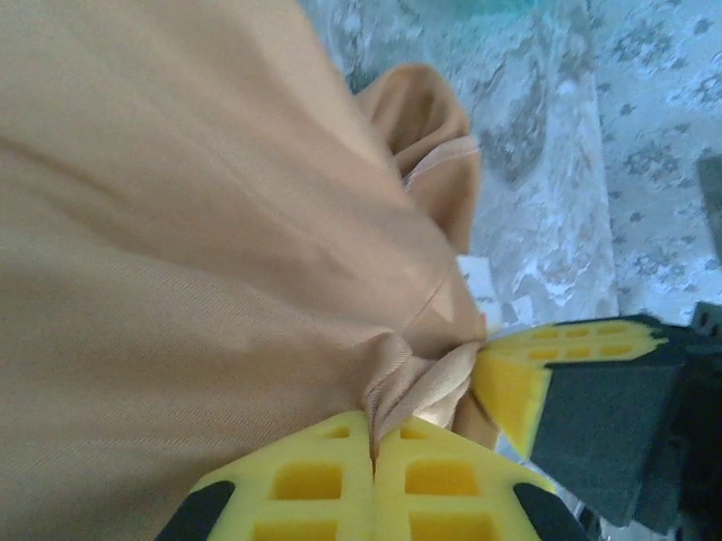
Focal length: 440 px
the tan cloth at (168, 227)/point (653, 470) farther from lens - Point (653, 470).
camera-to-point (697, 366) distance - 128 mm.
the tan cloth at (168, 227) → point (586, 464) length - 144 mm.
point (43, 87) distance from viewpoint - 94 mm.
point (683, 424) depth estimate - 133 mm.
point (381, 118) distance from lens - 167 mm.
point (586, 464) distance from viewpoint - 142 mm.
